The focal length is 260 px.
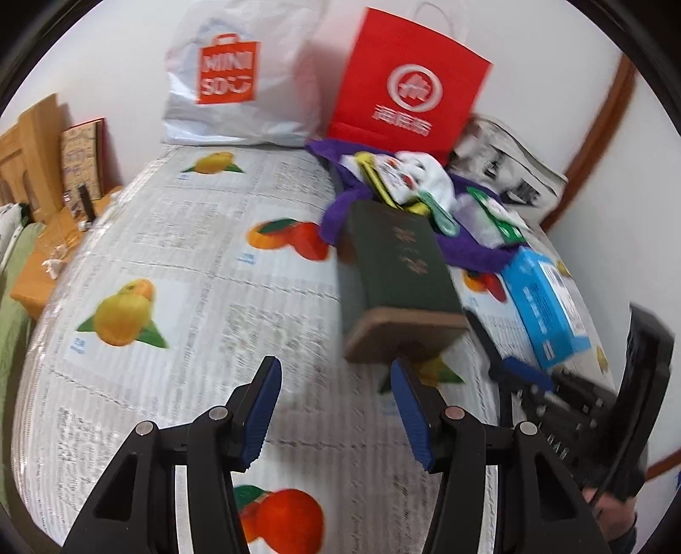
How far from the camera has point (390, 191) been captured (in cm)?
26.6

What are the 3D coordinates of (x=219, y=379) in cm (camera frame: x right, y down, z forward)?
(-7.9, 5.6, 15.8)

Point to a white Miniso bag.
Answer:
[238, 73]

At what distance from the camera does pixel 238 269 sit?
0.700 feet

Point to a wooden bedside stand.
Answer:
(38, 273)

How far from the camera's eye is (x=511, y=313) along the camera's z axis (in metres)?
0.29

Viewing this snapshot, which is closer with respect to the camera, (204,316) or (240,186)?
(204,316)

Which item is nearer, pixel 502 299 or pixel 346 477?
pixel 346 477

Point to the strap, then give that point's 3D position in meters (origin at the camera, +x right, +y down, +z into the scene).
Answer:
(483,337), at (0.137, 0.038, 0.214)

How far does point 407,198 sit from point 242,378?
24.9 centimetres

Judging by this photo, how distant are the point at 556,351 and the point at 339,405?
0.870 ft

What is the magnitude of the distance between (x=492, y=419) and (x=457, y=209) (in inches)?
12.19

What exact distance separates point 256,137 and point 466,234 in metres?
0.34

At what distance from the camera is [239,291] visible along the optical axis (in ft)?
0.66

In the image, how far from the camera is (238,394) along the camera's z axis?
8.6cm

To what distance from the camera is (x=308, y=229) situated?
0.26 m

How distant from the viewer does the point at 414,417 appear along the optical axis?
81mm

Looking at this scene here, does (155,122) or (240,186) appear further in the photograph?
(155,122)

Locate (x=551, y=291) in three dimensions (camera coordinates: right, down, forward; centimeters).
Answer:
(26.9, -0.6, 24.5)

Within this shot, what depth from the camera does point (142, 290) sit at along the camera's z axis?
174 millimetres
